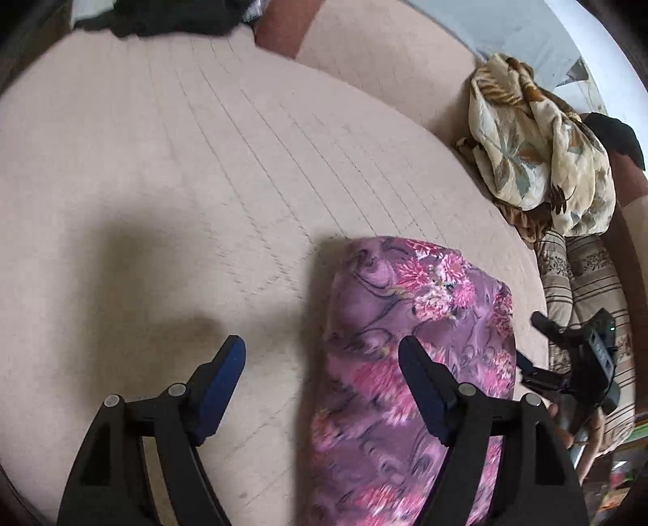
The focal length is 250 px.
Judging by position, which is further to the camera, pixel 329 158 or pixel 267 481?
pixel 329 158

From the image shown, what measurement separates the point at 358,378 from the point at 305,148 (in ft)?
0.68

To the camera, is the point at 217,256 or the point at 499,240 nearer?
the point at 217,256

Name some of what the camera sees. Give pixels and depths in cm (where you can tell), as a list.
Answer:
- purple flowered garment (426, 341)
- quilted pink sofa seat (202, 181): 16.4 cm

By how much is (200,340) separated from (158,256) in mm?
61

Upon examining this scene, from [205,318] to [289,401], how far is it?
0.07 meters

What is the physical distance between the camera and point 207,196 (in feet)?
0.53

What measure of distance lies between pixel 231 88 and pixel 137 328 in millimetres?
246

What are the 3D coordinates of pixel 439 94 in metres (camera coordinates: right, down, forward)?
(0.234, -0.357, 0.366)

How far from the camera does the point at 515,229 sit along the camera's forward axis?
1.377ft

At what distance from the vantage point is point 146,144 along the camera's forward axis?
0.14 meters

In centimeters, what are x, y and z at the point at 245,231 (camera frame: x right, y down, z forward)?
(-5.5, -2.9, 16.7)

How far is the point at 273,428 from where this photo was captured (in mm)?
131

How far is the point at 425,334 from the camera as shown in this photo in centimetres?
14.7

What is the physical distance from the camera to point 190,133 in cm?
16.7

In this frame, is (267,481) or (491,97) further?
(491,97)

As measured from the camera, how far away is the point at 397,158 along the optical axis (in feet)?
0.93

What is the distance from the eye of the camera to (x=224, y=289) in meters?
0.15
